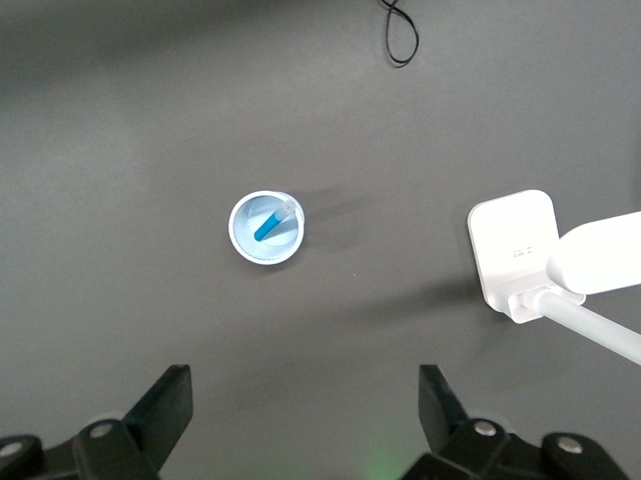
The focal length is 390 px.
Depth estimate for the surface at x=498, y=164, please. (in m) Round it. ~0.55 m
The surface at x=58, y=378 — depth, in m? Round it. ~0.61 m
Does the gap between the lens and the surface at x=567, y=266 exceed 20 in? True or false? false
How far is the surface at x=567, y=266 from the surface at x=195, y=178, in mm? ~466 mm
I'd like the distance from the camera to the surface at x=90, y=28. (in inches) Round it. ~21 in
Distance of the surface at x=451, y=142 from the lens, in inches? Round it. ~21 in
